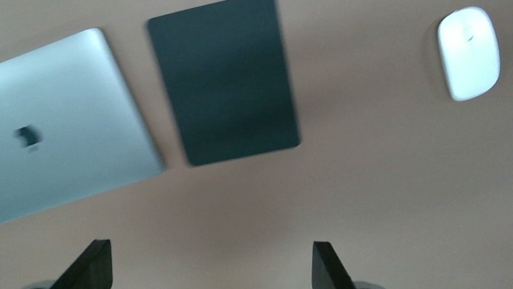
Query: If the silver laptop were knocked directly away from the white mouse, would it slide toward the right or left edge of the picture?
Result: Left
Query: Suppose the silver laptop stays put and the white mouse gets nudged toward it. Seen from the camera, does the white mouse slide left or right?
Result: Left
